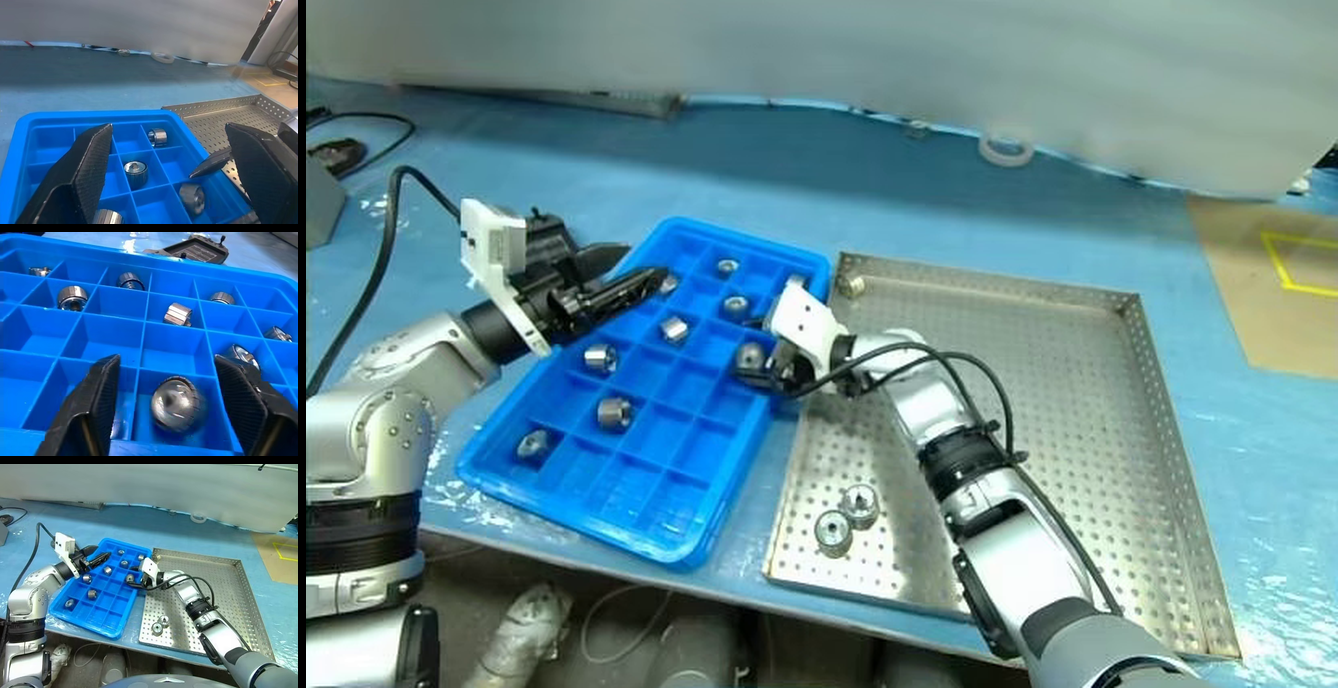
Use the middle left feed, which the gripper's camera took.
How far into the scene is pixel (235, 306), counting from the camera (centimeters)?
19.6cm
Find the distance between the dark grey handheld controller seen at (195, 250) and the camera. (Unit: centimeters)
35.8cm
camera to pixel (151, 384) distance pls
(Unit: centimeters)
13.7cm
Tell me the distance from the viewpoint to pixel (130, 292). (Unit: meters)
0.192m
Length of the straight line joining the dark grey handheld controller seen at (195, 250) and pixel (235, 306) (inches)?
8.5in
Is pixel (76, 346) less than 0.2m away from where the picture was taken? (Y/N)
Y
